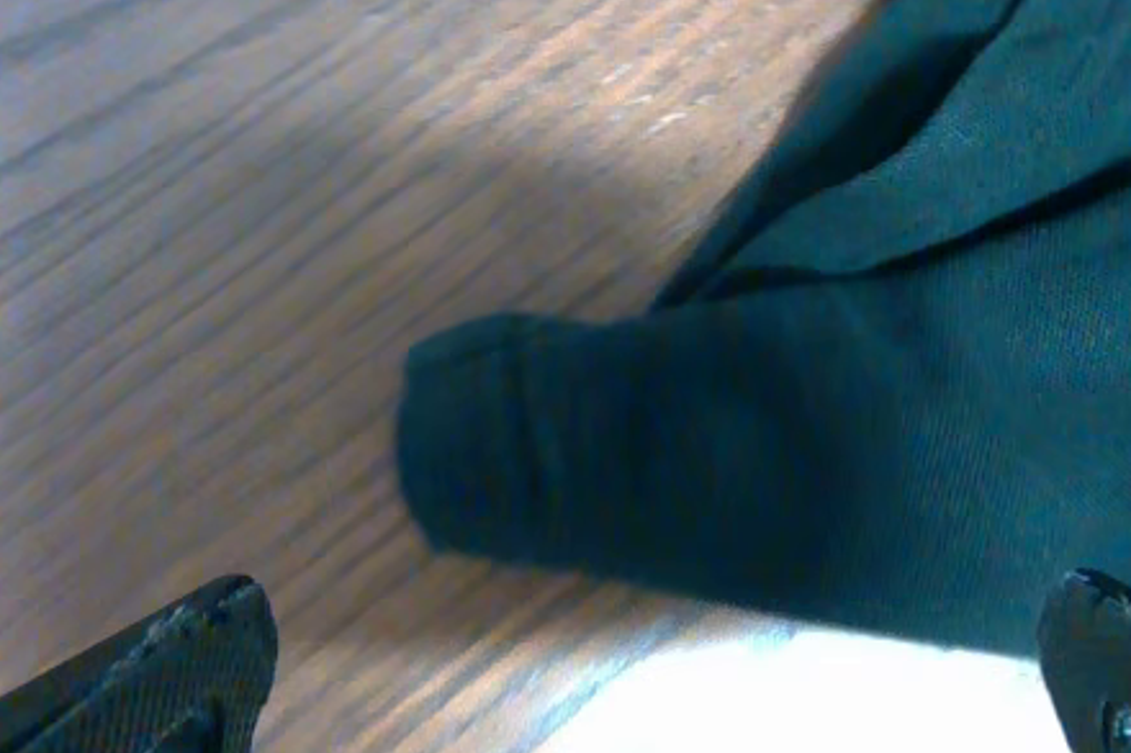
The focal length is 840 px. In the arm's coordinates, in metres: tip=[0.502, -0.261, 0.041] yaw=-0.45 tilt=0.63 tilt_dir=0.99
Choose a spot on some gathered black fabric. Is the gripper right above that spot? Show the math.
Gathered black fabric: at (1057, 332)
Spot straight below the gripper: (632, 573)
Offset right in the picture ≈ 0.073 m
Offset up in the picture ≈ 0.041 m
Picture right, in the arm's axes = (cos(yaw), sin(yaw)) = (cos(-0.45), sin(-0.45)) = (0.900, -0.435)
Picture up, in the arm's axes = (-sin(yaw), cos(yaw)) = (0.435, 0.900)
Move = offset right × picture right + offset up × picture up = 0.073 × (0.900, -0.435) + 0.041 × (0.435, 0.900) = (0.084, 0.005) m
New position = tip + move = (0.502, -0.261) + (0.084, 0.005) = (0.586, -0.256) m
Length of the move = √(0.084² + 0.005²) = 0.084 m
Lined up (within 0.02 m)? 0.084 ≥ 0.02, so no
